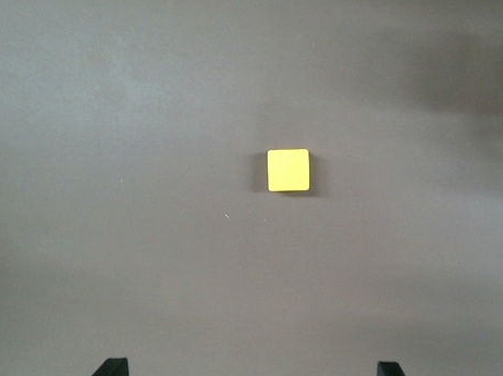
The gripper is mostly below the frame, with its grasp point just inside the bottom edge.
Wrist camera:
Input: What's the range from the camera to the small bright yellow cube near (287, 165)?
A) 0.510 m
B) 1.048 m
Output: A
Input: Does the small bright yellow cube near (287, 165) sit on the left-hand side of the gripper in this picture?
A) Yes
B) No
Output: B
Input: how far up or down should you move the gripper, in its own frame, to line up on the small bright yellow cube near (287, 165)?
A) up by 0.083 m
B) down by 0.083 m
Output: A
